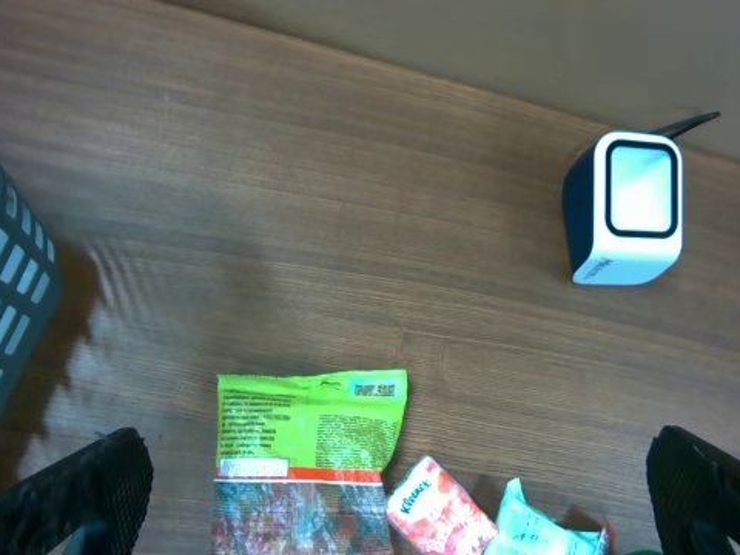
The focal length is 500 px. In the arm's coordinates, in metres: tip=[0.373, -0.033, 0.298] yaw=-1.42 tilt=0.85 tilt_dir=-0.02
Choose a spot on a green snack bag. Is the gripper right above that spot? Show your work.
Green snack bag: pixel (310, 429)
Where the gripper would land: (324, 469)
Error right in the picture ≈ -0.011 m
Error up in the picture ≈ 0.027 m
Picture right, in the arm's axes = (cos(yaw), sin(yaw)) = (cos(-1.42), sin(-1.42)) = (0.150, -0.989)
Picture up, in the arm's axes = (-sin(yaw), cos(yaw)) = (0.989, 0.150)
Move = error right × picture right + error up × picture up = -0.011 × (0.150, -0.989) + 0.027 × (0.989, 0.150) = (0.025, 0.015) m
Target = tip + move = (0.373, -0.033) + (0.025, 0.015) = (0.398, -0.018) m
Distance to move = √(0.025² + 0.015²) = 0.029 m
Lined up (within 0.02 m)? 0.029 ≥ 0.02, so no
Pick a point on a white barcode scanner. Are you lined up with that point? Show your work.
White barcode scanner: pixel (622, 190)
Where the gripper would land: (324, 469)
Error right in the picture ≈ 0.238 m
Error up in the picture ≈ 0.227 m
Picture right, in the arm's axes = (cos(yaw), sin(yaw)) = (cos(-1.42), sin(-1.42)) = (0.150, -0.989)
Picture up, in the arm's axes = (-sin(yaw), cos(yaw)) = (0.989, 0.150)
Move = error right × picture right + error up × picture up = 0.238 × (0.150, -0.989) + 0.227 × (0.989, 0.150) = (0.260, -0.201) m
Target = tip + move = (0.373, -0.033) + (0.260, -0.201) = (0.633, -0.234) m
Distance to move = √(0.260² + (-0.201)²) = 0.329 m
Lined up (within 0.02 m)? 0.329 ≥ 0.02, so no
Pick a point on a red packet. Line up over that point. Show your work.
Red packet: pixel (437, 515)
Where the gripper would land: (324, 469)
Error right in the picture ≈ 0.081 m
Error up in the picture ≈ -0.031 m
Picture right, in the arm's axes = (cos(yaw), sin(yaw)) = (cos(-1.42), sin(-1.42)) = (0.150, -0.989)
Picture up, in the arm's axes = (-sin(yaw), cos(yaw)) = (0.989, 0.150)
Move = error right × picture right + error up × picture up = 0.081 × (0.150, -0.989) + (-0.031) × (0.989, 0.150) = (-0.019, -0.085) m
Target = tip + move = (0.373, -0.033) + (-0.019, -0.085) = (0.354, -0.118) m
Distance to move = √((-0.019)² + (-0.085)²) = 0.087 m
Lined up before the move (within 0.02 m)? 0.087 ≥ 0.02, so no
